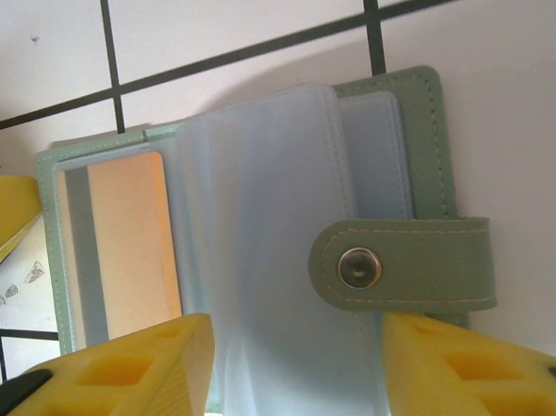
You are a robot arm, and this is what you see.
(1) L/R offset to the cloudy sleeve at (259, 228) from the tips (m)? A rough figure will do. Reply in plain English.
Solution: The lateral shift required before the jaws line up with the cloudy sleeve at (259, 228) is 0.01 m left.
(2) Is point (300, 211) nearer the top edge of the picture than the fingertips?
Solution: Yes.
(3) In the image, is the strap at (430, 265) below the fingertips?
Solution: No.
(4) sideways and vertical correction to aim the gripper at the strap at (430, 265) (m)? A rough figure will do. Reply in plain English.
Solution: In the wrist camera view, aligning the jaws with the strap at (430, 265) takes a move of 0.03 m right and 0.02 m up.
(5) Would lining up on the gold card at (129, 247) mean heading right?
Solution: No.
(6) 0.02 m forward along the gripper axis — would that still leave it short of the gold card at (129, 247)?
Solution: Yes.
